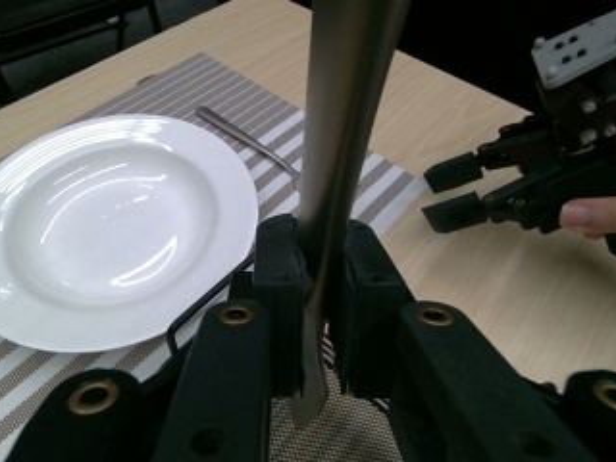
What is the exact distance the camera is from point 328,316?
0.323ft

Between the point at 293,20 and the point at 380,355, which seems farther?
the point at 293,20

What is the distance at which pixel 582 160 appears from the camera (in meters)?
0.26

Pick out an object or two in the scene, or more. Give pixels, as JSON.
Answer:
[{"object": "silver metal knife", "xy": [341, 145]}]

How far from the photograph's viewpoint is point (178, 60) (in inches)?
18.28

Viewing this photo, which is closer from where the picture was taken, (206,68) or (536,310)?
(536,310)

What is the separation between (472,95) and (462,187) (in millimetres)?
146

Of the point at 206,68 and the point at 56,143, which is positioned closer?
the point at 56,143

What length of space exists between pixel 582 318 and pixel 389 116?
247 mm

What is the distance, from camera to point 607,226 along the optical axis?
259 millimetres

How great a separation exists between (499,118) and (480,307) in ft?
0.76

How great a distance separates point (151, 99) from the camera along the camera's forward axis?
0.42 m

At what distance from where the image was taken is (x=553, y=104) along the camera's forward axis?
0.808 feet

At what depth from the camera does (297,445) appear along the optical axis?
0.25 meters

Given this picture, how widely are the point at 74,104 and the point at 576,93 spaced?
422 millimetres

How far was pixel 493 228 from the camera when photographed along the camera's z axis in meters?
0.36

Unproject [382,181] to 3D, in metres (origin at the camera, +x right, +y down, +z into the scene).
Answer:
(0.066, -0.044, 0.381)

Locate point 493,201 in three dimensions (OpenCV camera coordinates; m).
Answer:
(0.121, -0.020, 0.282)
